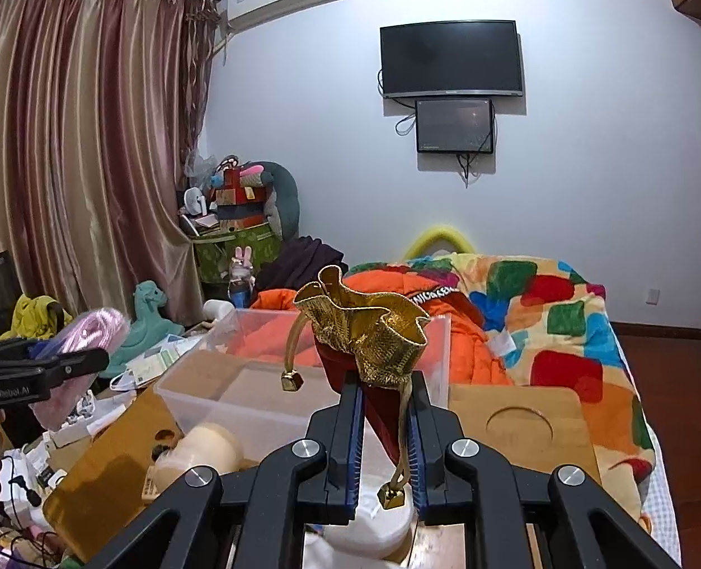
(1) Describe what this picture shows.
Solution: A black gripper holds a gold and dark red drawstring pouch in a cluttered bedroom, with a clear plastic bin, a bed with a colourful cover and a screen on the wall behind it.
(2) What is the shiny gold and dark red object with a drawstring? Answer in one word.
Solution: Pouch
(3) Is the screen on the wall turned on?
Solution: No, it is dark.
(4) Give me the direct distance from the spot seen at (206, 451) to the patchwork bed seen at (553, 317). Report lengths in inches. No need to be exact. Digits only.
Solution: 30
(5) How far from the camera would you say the spot seen at (368, 524) is? Report lengths in inches. No need to be exact. Digits only.
Solution: 7
(6) Give the range difference of the patchwork bed seen at (553, 317) relative to the spot seen at (206, 451). Report lengths in inches. No need to be exact. Digits only.
Solution: 19
